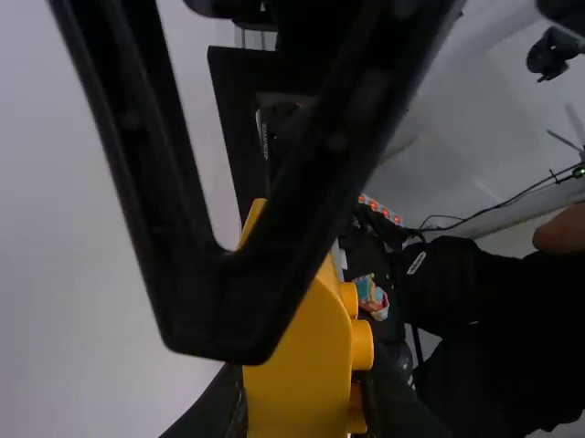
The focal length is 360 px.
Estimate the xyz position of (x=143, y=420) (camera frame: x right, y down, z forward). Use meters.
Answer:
(-0.113, 0.142, 0.254)

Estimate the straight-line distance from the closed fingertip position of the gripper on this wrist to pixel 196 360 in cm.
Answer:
23.7

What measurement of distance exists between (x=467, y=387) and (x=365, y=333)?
742 millimetres

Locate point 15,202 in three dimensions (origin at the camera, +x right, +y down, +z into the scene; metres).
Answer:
(-0.199, -0.014, 0.247)

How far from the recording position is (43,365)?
22.5 centimetres

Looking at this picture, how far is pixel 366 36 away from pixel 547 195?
137.1 cm

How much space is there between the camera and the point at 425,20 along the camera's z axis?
0.120ft

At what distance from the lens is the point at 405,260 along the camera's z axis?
69.3 cm

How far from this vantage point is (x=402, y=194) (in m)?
1.457

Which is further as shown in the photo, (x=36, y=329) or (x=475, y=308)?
(x=475, y=308)

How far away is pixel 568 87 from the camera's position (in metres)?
1.010

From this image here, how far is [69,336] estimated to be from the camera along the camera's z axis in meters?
0.240

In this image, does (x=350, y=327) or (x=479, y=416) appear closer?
(x=350, y=327)

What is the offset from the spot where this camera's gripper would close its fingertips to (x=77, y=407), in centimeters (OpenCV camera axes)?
(-14.5, 8.6, 13.4)

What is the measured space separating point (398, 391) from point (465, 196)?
58.01 inches

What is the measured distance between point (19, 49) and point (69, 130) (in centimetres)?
7.4

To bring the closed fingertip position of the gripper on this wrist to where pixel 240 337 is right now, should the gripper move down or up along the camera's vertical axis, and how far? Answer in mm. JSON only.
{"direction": "up", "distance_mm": 19}

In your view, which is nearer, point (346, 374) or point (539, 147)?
point (346, 374)

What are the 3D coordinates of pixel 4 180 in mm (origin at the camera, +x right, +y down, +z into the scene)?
(-207, -30, 247)

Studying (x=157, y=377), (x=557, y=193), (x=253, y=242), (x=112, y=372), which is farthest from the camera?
(x=557, y=193)

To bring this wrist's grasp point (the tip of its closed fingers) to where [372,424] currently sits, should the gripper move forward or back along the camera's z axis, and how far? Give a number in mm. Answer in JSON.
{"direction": "back", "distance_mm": 37}

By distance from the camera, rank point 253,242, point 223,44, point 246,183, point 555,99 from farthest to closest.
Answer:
point 555,99
point 223,44
point 246,183
point 253,242

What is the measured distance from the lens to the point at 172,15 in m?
0.439

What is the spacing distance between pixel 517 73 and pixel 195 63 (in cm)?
97.5

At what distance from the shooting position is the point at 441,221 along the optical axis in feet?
4.630

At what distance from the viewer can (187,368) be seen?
29.1cm

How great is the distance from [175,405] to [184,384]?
1.6 cm
